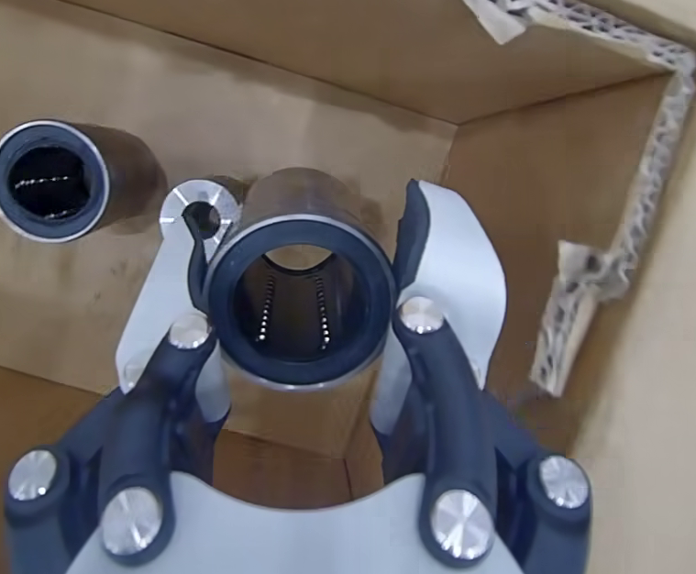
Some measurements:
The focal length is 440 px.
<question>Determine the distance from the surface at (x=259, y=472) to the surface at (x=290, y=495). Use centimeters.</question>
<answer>about 2.1 centimeters</answer>
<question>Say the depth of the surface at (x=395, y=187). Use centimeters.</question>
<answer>about 24.6 centimeters</answer>
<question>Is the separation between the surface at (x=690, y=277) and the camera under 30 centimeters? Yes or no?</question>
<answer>yes</answer>
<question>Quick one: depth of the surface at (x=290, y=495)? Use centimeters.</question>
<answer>about 24.6 centimeters</answer>
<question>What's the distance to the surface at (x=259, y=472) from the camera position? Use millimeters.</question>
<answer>about 253 millimeters</answer>
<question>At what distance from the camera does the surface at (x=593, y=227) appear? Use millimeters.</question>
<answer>about 121 millimeters</answer>
